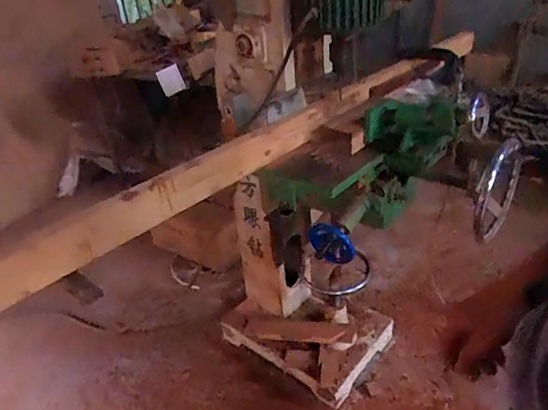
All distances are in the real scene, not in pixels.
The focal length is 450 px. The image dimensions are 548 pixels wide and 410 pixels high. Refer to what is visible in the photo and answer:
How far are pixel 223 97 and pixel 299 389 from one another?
0.96 m

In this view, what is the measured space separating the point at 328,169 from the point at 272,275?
646 millimetres

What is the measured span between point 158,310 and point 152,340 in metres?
0.22

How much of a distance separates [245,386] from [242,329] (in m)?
0.19

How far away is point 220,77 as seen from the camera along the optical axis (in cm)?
122.7

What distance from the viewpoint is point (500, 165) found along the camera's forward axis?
2.909 feet

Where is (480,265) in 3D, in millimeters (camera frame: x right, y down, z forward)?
(821, 241, 1810)

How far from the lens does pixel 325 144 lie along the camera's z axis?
3.394 ft

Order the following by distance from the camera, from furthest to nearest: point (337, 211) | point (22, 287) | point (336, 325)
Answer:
point (336, 325), point (337, 211), point (22, 287)

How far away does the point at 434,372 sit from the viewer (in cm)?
148.6

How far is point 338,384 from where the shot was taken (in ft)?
4.68

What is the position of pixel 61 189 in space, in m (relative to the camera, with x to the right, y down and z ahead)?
(-1.198, -0.089, 2.568)

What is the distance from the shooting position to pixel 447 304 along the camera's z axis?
5.642 feet

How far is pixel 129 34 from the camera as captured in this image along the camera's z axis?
213.9 cm

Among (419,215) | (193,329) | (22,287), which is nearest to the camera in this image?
(22,287)

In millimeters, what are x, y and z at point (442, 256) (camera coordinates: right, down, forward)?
(718, 221, 1942)

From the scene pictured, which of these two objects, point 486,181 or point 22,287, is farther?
point 486,181

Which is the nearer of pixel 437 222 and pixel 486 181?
pixel 486 181

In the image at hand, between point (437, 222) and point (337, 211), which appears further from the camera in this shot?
point (437, 222)

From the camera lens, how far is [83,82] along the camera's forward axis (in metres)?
2.08

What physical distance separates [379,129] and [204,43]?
1.26 meters

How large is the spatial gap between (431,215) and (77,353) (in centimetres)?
150.9

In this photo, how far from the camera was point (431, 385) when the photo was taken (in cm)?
145.6
